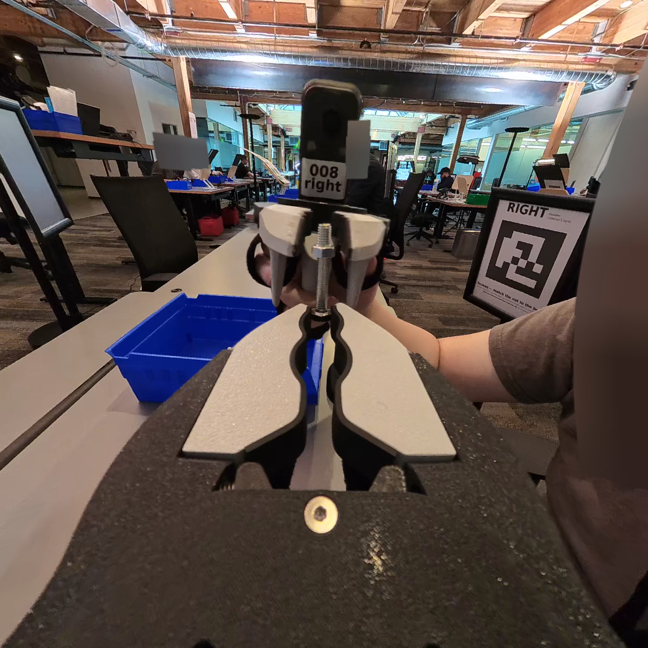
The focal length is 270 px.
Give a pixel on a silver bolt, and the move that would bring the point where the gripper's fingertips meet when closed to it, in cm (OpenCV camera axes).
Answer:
(322, 280), offset (0.0, -1.2, -2.0)

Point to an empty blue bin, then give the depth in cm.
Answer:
[196, 343], 56.9 cm

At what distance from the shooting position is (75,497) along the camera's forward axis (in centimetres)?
30.1

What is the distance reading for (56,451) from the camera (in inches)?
13.67

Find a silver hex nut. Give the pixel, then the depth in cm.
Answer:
(323, 250), 11.5 cm

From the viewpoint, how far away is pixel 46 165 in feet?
2.614

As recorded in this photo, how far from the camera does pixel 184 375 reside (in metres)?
0.389

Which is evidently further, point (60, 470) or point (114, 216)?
point (114, 216)

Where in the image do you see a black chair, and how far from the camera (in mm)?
[147,224], 1277 mm

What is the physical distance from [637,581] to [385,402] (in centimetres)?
34.8

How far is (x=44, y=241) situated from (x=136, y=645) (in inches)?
39.11

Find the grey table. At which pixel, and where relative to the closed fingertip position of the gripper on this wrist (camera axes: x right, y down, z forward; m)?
(63, 368), offset (-0.465, 0.087, 0.341)

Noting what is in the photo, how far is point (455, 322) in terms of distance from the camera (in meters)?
2.253

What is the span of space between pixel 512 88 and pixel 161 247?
684.1cm

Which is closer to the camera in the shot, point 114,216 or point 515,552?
point 515,552

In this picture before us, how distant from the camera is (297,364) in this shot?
95 mm

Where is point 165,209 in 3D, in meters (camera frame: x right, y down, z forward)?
(-0.827, -0.597, 1.416)

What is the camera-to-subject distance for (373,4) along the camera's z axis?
169.19 inches

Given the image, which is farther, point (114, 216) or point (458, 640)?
point (114, 216)

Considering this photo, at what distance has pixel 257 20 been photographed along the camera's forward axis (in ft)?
15.166

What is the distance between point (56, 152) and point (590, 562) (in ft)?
9.248

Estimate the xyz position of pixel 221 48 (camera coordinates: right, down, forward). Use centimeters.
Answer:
(-169.5, -456.0, 449.8)
